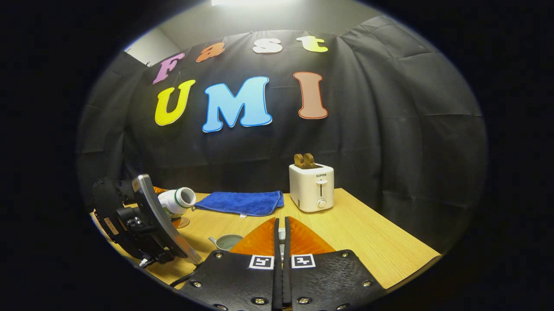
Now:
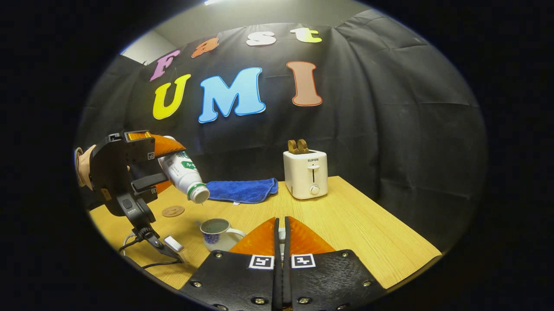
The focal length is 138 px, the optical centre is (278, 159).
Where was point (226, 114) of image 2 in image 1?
[231, 124]
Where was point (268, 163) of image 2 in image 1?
[273, 175]
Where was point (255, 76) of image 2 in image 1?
[262, 86]
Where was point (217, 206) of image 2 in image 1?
[224, 218]
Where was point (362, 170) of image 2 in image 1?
[365, 183]
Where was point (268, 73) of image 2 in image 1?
[274, 83]
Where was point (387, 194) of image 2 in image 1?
[388, 205]
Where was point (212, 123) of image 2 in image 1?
[216, 133]
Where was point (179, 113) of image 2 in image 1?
[182, 121]
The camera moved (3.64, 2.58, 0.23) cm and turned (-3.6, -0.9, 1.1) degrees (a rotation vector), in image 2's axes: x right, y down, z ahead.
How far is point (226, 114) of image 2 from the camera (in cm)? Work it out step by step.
Same point in image 1: (231, 124)
Lens distortion: too large to triangulate
Estimated depth: about 61.5 cm
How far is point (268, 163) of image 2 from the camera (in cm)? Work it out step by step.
Same point in image 1: (273, 175)
Lens distortion: small
With the camera's turn undone = (273, 175) rotated by (3.6, 0.9, -1.1) degrees = (275, 166)
Disparity in x = 275 - 268 = 7 px, too small to triangulate
Estimated depth: about 66.8 cm
